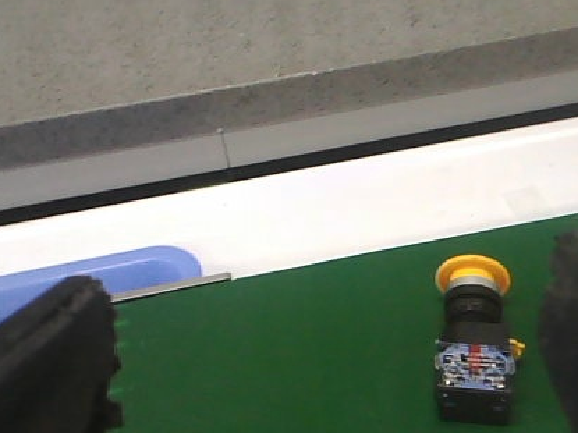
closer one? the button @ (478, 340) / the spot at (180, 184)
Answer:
the button @ (478, 340)
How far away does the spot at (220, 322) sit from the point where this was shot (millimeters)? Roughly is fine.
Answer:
391 mm
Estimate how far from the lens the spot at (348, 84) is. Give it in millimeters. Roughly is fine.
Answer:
538 mm
